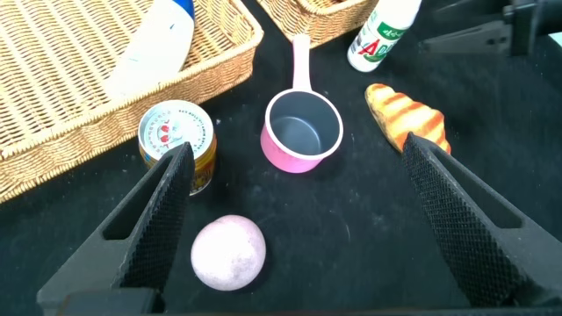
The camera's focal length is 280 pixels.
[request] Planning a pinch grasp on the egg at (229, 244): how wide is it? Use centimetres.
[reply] 6.6 cm
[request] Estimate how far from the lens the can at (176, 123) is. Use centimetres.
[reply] 24.1 cm
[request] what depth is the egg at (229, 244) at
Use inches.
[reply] 9.8 in
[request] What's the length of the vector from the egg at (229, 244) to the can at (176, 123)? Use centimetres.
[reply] 11.4 cm
